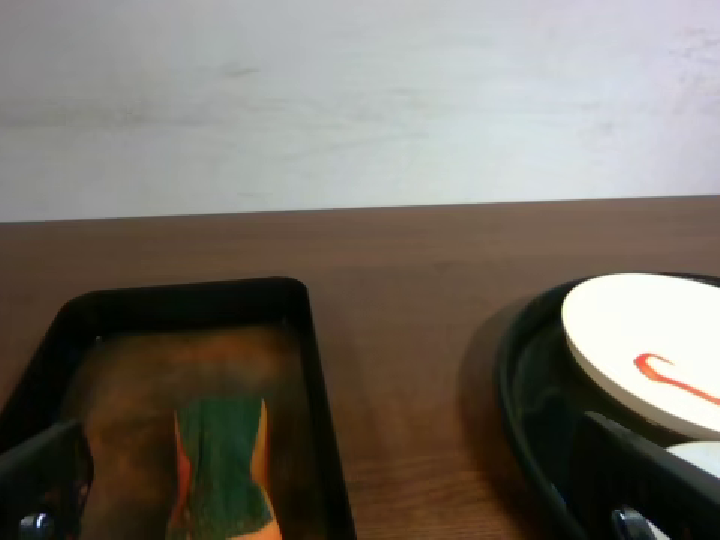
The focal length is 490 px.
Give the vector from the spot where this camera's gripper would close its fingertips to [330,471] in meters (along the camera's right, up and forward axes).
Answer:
(-0.011, -0.082, 0.183)

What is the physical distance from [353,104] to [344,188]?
0.338 feet

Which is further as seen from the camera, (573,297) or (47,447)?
(573,297)

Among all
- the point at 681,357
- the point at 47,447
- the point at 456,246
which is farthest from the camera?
the point at 456,246

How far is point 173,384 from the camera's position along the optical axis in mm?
341

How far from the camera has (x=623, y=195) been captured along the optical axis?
68.7 centimetres

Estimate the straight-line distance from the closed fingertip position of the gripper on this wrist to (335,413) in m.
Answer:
0.240

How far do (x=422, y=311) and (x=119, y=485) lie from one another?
269mm

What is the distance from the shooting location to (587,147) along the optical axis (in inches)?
25.34

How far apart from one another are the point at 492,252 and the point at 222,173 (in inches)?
12.93

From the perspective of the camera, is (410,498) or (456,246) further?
(456,246)

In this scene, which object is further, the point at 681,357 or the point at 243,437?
the point at 681,357

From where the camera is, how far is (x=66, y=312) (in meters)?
0.360

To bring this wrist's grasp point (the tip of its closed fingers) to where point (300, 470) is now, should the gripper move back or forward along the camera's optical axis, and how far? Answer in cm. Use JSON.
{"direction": "forward", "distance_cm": 19.0}

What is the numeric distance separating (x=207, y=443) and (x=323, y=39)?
1.454 ft

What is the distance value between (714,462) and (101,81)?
618 mm

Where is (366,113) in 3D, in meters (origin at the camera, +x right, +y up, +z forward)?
(0.007, 0.185, 0.577)

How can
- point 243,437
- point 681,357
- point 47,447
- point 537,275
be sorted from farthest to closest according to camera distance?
point 537,275
point 681,357
point 243,437
point 47,447

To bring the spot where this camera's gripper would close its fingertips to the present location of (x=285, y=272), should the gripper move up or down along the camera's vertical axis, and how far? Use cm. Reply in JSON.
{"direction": "up", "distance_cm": 3.2}

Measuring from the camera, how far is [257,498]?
236mm

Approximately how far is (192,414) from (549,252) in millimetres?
412

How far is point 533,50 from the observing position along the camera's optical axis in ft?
1.884

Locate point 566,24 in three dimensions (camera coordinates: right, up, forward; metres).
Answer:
(0.236, 0.281, 0.567)

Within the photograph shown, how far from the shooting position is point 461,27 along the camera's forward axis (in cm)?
55.0

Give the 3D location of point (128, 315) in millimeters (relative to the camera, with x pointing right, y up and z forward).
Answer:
(-187, -37, 381)

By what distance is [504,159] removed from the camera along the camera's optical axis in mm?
633

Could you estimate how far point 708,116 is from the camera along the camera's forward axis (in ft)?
2.130
